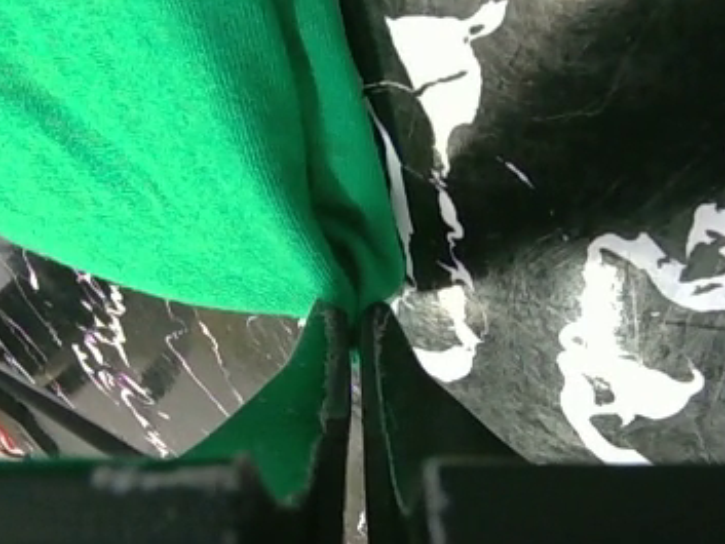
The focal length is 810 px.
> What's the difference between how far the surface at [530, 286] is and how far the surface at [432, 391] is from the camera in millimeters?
About 30 millimeters
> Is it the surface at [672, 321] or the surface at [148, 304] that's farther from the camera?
The surface at [148, 304]
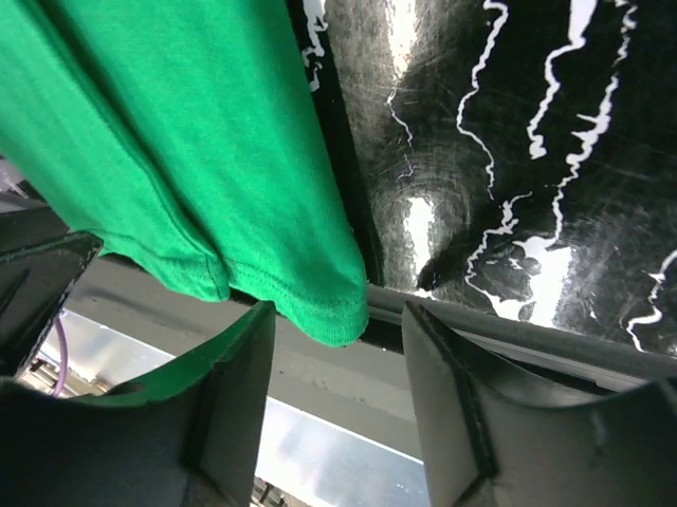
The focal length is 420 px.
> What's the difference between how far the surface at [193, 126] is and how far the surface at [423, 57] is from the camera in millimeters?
About 43 millimeters
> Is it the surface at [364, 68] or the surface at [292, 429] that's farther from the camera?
The surface at [292, 429]
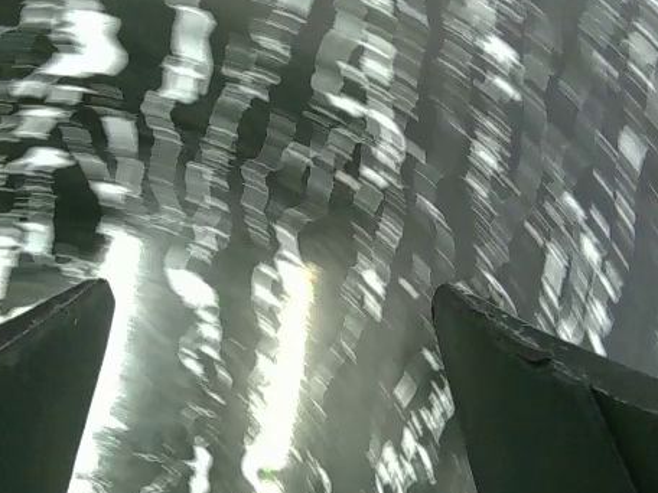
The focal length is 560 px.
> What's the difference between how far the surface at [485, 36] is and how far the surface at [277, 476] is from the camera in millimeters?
About 69 millimeters
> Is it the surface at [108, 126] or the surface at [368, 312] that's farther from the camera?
The surface at [368, 312]
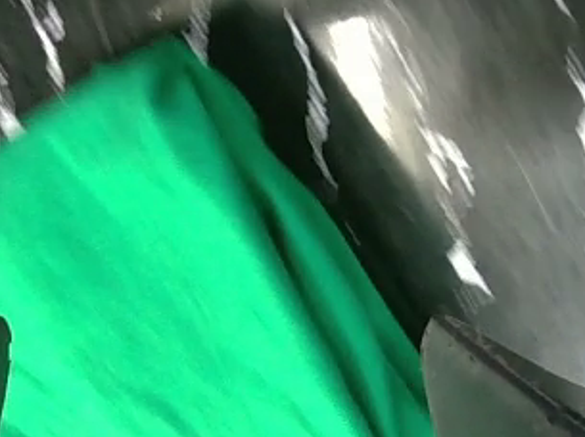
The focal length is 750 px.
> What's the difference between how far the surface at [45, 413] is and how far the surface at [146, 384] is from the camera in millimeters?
About 40 millimeters
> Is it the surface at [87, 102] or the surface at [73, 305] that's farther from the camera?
The surface at [73, 305]
